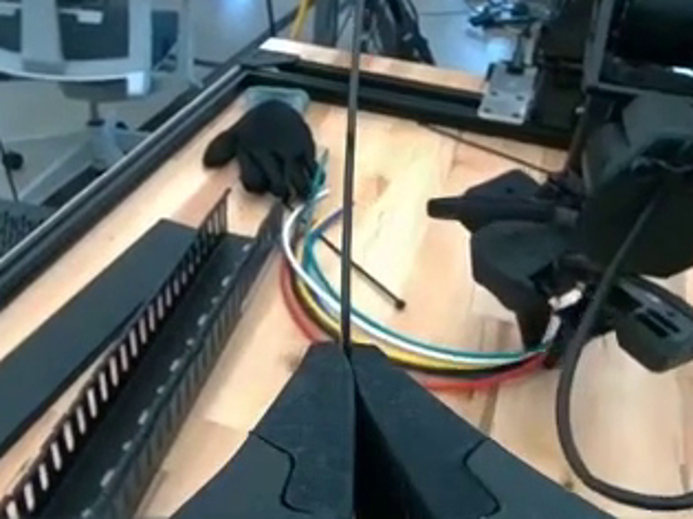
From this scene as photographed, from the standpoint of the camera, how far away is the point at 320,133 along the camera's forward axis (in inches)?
31.52

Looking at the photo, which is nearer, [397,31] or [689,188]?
[689,188]

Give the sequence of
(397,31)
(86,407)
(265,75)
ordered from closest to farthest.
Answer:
(86,407) < (265,75) < (397,31)

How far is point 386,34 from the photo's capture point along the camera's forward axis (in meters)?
3.033

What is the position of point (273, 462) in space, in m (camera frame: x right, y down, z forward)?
(-0.007, 0.020, 0.068)

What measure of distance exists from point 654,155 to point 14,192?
211.1 centimetres

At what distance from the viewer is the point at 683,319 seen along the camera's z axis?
1.251 feet

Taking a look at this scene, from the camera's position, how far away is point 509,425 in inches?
18.75

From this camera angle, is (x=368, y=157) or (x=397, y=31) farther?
(x=397, y=31)

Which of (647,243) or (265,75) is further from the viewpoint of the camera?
(265,75)

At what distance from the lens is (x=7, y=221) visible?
41.54 inches

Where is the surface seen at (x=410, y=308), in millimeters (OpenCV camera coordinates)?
(48, 39, 567)

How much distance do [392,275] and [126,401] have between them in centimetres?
24.7

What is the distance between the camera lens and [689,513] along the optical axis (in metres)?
0.436

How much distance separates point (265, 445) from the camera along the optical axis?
7.2 centimetres

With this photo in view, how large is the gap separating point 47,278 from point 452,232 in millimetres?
354

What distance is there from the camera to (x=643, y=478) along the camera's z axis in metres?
0.452

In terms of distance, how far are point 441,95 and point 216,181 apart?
1.058 ft

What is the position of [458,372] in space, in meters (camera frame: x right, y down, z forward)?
(0.078, 0.080, 0.511)

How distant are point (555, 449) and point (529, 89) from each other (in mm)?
514

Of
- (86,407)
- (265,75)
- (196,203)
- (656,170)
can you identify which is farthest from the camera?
(265,75)

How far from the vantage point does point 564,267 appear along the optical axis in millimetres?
396

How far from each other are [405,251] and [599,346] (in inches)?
6.91
